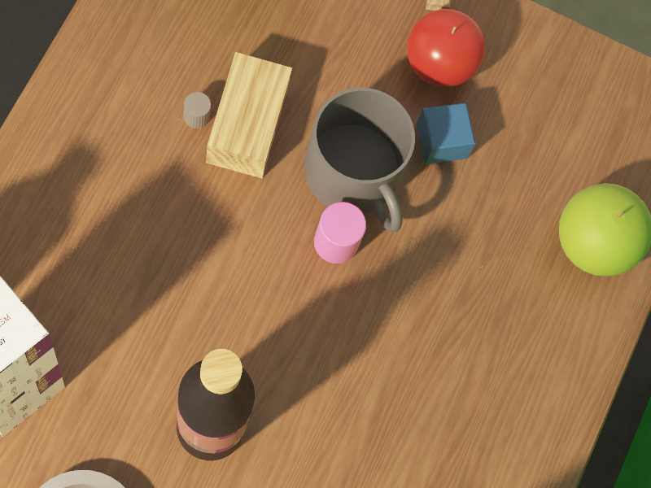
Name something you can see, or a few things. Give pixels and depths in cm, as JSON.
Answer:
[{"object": "cube", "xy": [445, 133], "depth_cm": 135.2}, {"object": "mug", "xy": [360, 151], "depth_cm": 137.7}]

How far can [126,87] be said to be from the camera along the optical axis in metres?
1.376

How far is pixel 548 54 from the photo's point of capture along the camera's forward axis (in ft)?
4.701

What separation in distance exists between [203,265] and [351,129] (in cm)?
19.1

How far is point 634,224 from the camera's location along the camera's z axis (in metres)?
1.307

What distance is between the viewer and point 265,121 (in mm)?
1330

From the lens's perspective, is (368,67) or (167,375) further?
(368,67)

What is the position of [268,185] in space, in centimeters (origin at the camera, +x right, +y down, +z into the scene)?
(-5.2, -5.4, 136.2)

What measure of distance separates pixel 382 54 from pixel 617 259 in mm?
301

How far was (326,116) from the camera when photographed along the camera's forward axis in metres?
1.335

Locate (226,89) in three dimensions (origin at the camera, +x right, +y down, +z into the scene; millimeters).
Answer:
(-89, -139, 1335)

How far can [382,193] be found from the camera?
1325 millimetres

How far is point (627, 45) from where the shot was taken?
186.8 cm

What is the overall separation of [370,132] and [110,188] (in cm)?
24.8

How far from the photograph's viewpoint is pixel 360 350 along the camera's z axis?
1324 millimetres

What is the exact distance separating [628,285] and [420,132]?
9.45 inches

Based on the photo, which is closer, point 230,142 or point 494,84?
point 230,142
